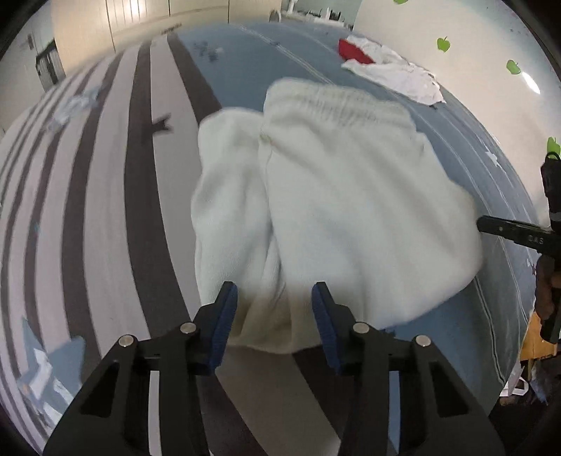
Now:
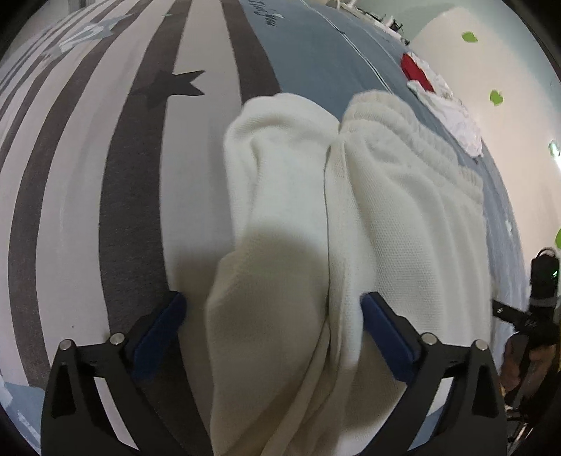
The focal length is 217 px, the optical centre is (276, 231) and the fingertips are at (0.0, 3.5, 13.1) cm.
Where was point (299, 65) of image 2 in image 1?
[239, 88]
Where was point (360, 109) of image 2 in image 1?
[271, 96]
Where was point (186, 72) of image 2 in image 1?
[160, 120]
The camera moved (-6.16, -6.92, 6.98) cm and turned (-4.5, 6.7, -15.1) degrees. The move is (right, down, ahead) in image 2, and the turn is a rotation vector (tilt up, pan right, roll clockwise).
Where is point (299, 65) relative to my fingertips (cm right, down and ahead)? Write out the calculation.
Match in image 1: (239, 88)
Lens distortion: too large to triangulate
Estimated depth ~ 21.2 cm
Right of the camera ~ 3.0 cm
Down from the camera ~ -20.9 cm
From the fingertips = (right, down, depth) - fingertips = (3.0, -20.9, 21.2) - (0.0, 3.5, 13.1) = (3.0, -24.4, 8.1) cm
Between the fingers? no
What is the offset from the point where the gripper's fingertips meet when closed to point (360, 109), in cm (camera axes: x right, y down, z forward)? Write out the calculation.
Match in image 1: (271, 96)
Lens distortion: too large to triangulate
Estimated depth ~ 15.2 cm
Right of the camera ~ 7.2 cm
Down from the camera ~ -10.4 cm
From the fingertips = (right, down, depth) - fingertips = (7.2, -10.4, 15.2) - (0.0, 3.5, 13.1) = (7.2, -13.9, 2.1) cm
Between the fingers? no
